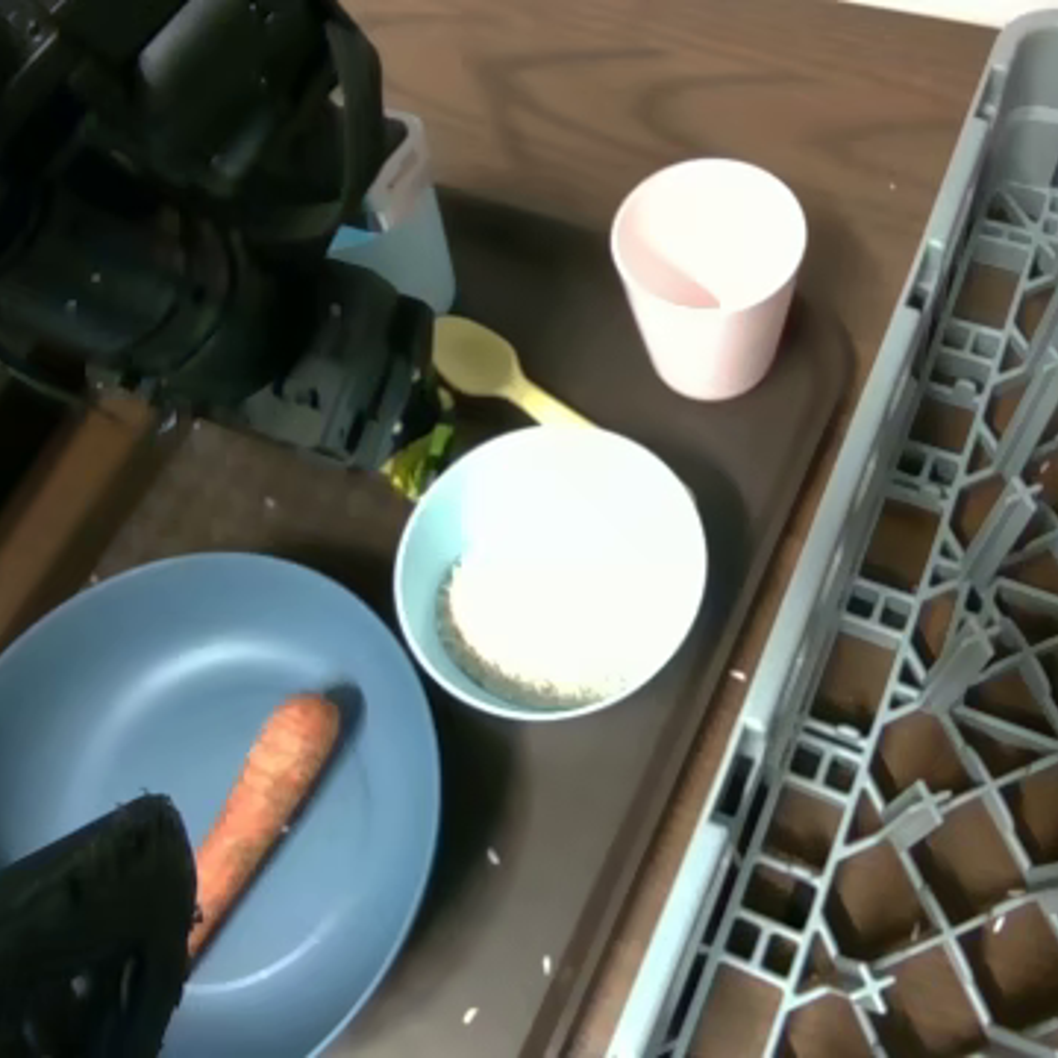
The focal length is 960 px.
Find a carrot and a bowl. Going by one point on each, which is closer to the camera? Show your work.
Carrot: at (292, 747), depth ≈ 36.5 cm
Bowl: at (562, 518), depth ≈ 40.7 cm
Compare the depths: 36.5 < 40.7
Closer: carrot
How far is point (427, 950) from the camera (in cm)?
35.6
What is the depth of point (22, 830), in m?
0.375
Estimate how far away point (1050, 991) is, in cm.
32.9
